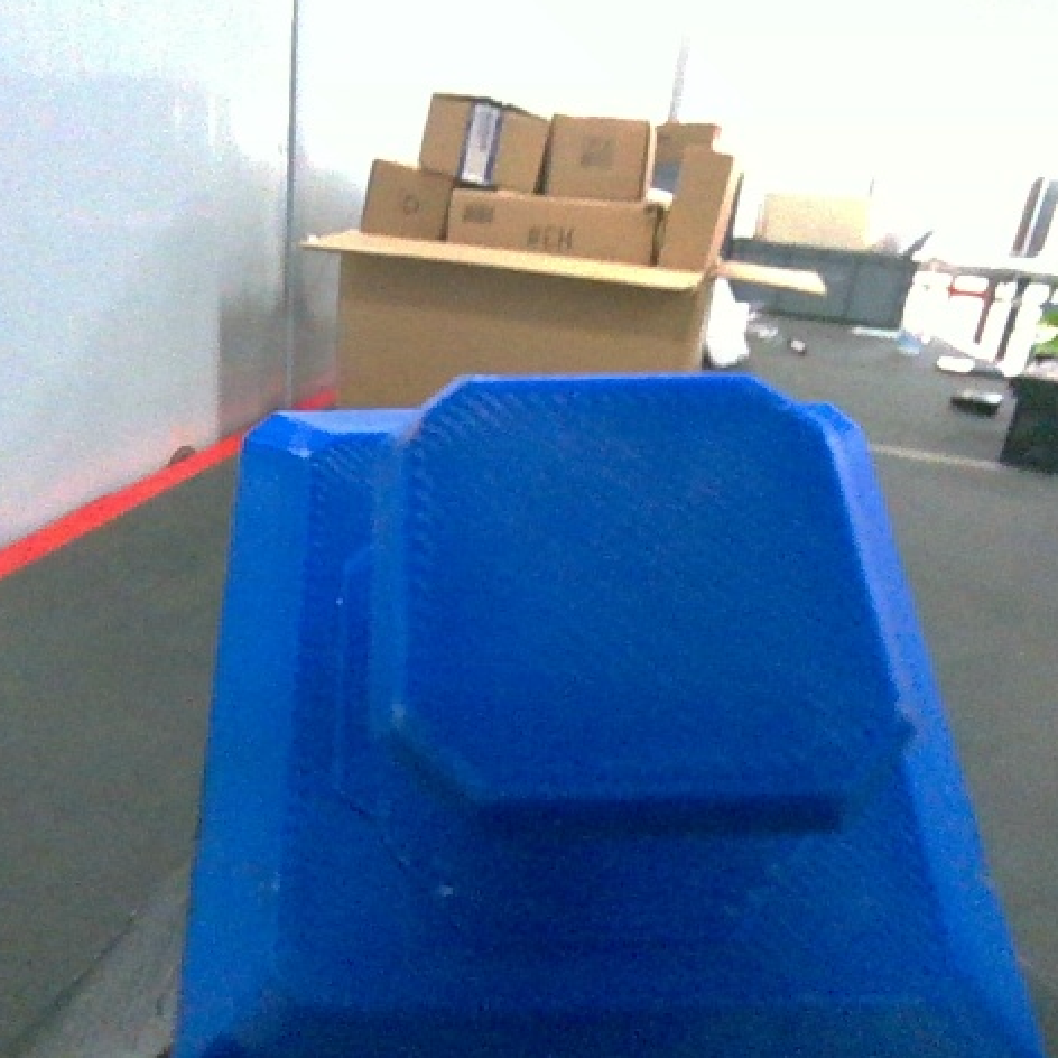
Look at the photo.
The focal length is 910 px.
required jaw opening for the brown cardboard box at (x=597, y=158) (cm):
8.8
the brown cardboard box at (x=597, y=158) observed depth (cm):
110.3
